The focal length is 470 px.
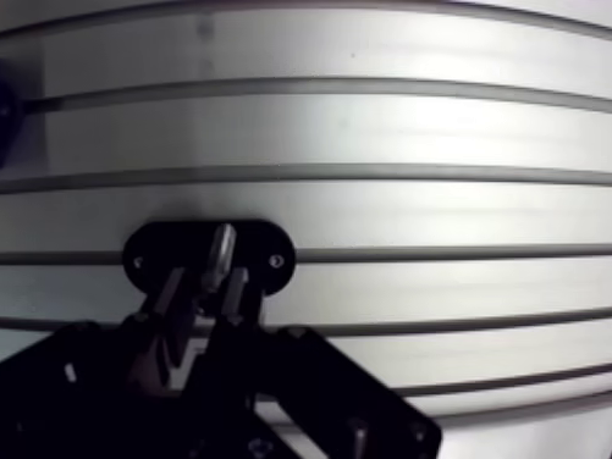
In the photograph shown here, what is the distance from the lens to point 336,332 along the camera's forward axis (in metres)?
0.30

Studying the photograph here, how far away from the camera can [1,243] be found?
273mm

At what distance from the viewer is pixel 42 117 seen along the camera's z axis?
0.833ft

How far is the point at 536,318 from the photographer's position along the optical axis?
29.8cm

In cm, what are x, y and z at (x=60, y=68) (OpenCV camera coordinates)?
(-15.0, -10.0, 24.7)

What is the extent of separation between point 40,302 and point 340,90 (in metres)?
0.24

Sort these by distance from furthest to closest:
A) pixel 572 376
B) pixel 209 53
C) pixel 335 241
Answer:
pixel 572 376, pixel 335 241, pixel 209 53

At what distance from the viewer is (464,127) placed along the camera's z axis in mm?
262

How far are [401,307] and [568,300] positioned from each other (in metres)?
0.13

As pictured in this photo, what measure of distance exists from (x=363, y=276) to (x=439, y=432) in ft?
0.63

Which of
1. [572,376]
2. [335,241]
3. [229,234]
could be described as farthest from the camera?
[572,376]

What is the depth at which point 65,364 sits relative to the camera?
4.52 inches

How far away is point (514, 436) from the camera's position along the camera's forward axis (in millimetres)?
304

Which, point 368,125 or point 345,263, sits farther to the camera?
point 345,263

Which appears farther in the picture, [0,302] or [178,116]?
[0,302]

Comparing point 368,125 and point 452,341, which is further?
point 452,341

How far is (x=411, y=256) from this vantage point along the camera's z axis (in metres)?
0.29

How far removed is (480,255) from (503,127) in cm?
8.3

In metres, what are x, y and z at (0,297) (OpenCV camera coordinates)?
(-0.220, 0.048, 0.283)

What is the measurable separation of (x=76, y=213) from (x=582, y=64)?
0.34 m

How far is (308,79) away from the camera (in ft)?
0.85

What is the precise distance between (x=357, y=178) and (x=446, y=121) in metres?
0.06

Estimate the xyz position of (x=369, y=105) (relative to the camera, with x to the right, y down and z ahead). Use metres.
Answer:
(0.036, -0.070, 0.258)
